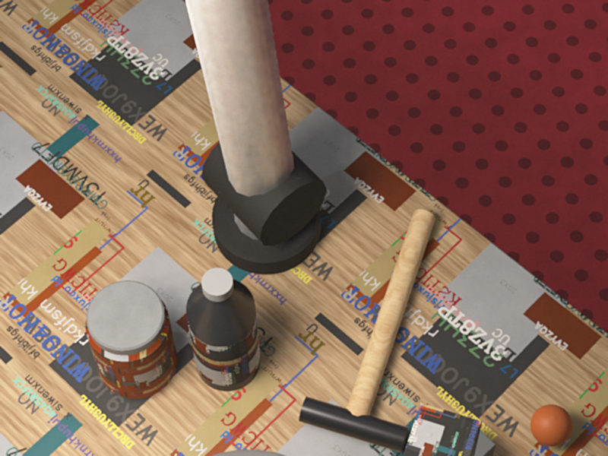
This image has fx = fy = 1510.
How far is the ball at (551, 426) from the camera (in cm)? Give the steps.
Real size ≈ 4.2 cm
Edges: (551, 404), (551, 446)
Apparent size = 446 − 404 = 42 px
Depth = focal length × real size ÷ apparent size = 1510 × 4.2 ÷ 42 = 151.0 cm
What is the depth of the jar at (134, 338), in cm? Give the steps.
Real size ≈ 8.1 cm
Edges: (90, 348), (171, 331)
Apparent size = √((171 − 90)² + (348 − 331)²) = 83 px
Depth = focal length × real size ÷ apparent size = 1510 × 8.1 ÷ 83 = 147.4 cm
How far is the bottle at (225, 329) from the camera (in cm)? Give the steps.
Real size ≈ 6.6 cm
Edges: (190, 335), (256, 324)
Apparent size = √((256 − 190)² + (335 − 324)²) = 67 px
Depth = focal length × real size ÷ apparent size = 1510 × 6.6 ÷ 67 = 148.7 cm
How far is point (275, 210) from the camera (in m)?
1.541
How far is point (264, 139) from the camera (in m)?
1.452
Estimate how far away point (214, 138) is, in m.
1.742
